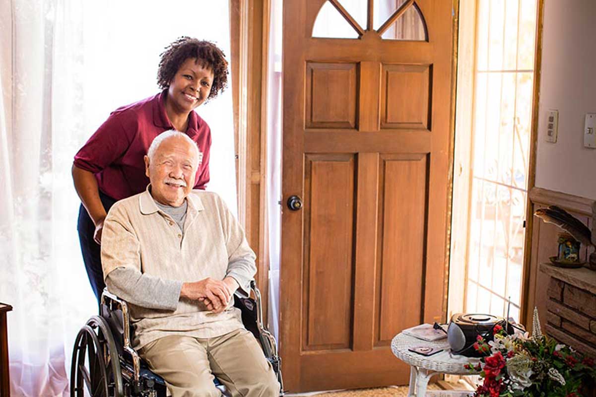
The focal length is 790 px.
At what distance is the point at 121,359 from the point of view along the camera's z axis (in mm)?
2531

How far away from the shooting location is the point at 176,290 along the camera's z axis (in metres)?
2.54

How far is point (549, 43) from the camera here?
296 centimetres

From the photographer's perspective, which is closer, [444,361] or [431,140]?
[444,361]

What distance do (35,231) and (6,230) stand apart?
132mm

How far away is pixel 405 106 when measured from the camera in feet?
11.6

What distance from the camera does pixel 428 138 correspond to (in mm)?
3564

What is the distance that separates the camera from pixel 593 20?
106 inches

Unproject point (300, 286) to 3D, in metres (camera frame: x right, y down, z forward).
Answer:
(0.01, 0.39, 3.51)

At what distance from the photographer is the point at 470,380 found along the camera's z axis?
3721 millimetres

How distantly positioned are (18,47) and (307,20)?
4.01ft

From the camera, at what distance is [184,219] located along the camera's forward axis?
2.73 m

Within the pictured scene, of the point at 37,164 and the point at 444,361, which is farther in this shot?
the point at 37,164

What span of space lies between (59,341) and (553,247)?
2.14 m

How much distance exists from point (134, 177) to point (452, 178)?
1472 millimetres

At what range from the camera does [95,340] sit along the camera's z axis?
2561 millimetres

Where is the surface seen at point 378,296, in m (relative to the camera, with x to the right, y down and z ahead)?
(0.37, 0.45, 3.62)

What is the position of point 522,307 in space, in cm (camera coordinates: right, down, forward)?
(89, 43, 316)

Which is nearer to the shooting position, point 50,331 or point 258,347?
point 258,347

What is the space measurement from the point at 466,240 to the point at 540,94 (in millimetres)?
1000

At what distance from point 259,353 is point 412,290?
4.00 ft
